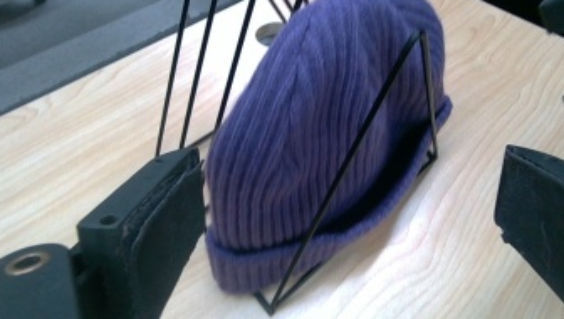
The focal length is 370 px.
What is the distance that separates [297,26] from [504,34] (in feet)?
1.269

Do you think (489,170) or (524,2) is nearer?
(489,170)

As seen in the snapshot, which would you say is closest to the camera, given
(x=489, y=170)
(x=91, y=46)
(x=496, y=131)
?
(x=489, y=170)

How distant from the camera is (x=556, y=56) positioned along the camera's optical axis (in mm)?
388

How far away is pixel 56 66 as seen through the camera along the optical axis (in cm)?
130.6

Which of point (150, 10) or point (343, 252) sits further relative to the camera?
point (150, 10)

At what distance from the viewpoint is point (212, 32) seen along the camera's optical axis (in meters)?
0.434

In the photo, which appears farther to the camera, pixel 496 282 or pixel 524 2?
pixel 524 2

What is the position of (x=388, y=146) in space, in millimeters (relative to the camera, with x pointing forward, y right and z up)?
(235, 70, 8)

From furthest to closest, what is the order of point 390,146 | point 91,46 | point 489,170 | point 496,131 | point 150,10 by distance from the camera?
point 150,10
point 91,46
point 496,131
point 489,170
point 390,146

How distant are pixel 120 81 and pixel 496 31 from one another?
43.9 cm

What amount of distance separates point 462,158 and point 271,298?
20.4 centimetres

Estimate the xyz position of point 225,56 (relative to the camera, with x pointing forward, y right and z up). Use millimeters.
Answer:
(411, -62, 116)

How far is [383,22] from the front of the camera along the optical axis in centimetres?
16.2

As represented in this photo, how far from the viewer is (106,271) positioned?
0.066m

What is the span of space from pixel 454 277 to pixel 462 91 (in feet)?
0.653

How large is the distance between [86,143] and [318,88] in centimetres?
27.6

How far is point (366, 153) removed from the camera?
0.198 metres

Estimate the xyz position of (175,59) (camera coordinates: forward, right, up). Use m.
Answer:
(0.267, -0.076, 0.072)

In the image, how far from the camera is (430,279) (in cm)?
25.8

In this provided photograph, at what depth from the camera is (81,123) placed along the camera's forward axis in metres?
0.361

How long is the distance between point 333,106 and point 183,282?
18.0 cm

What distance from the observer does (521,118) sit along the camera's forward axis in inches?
13.33
